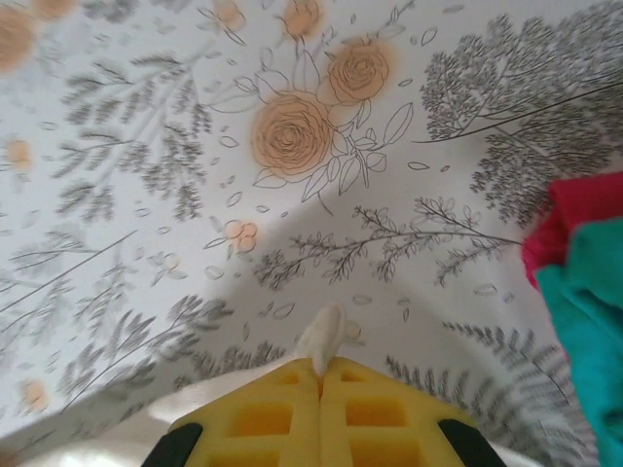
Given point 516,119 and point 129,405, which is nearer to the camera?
point 516,119

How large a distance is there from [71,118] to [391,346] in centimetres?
20.1

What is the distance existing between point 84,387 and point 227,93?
0.167 meters

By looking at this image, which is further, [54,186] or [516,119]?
[54,186]

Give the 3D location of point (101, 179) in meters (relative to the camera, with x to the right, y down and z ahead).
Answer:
(-0.111, -0.028, 0.197)

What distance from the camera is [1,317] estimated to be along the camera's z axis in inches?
8.14

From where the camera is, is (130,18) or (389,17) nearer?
(389,17)

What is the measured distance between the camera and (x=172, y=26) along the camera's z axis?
0.628 feet

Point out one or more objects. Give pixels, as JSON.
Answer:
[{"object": "small cloth nub", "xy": [324, 336]}]

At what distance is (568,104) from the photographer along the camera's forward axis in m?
0.153

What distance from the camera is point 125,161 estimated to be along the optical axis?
194mm

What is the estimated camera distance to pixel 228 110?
183 millimetres

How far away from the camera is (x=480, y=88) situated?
0.160 m

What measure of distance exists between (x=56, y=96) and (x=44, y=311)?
0.116m

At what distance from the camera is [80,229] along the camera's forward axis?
198 millimetres

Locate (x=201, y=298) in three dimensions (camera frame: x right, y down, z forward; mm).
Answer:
(-55, 31, 183)

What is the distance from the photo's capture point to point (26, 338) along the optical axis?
20.3 centimetres

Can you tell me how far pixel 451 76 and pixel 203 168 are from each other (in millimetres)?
121
